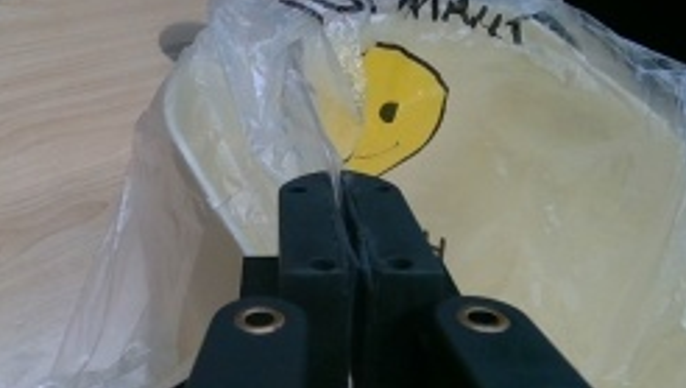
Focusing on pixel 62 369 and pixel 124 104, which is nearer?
pixel 62 369

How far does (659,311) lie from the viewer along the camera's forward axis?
0.20 metres

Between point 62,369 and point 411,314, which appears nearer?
point 411,314

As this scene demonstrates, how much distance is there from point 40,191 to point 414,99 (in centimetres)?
18.7

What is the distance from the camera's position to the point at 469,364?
0.07 metres

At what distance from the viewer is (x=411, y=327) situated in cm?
8.1

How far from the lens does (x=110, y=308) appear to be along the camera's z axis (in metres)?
0.25

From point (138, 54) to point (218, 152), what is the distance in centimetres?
27.1

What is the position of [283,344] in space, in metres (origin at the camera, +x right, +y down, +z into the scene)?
(-0.007, 0.017, 0.067)

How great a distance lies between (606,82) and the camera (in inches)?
7.96

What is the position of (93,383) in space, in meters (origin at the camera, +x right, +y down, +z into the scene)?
(-0.098, 0.075, 0.228)

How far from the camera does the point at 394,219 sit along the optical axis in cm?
9.5

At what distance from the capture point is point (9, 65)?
0.32 meters

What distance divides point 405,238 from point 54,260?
0.721 feet

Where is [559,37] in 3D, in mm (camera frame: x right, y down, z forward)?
(70, -51, 206)

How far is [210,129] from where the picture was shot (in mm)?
128

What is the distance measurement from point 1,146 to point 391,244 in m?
0.27

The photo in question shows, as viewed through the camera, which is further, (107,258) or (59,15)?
(59,15)

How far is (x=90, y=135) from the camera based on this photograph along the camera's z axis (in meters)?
0.31

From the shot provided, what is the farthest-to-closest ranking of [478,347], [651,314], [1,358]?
1. [1,358]
2. [651,314]
3. [478,347]

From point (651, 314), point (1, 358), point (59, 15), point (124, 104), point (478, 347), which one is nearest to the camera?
point (478, 347)

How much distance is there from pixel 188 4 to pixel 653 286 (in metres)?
0.33

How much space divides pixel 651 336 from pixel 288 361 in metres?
0.18
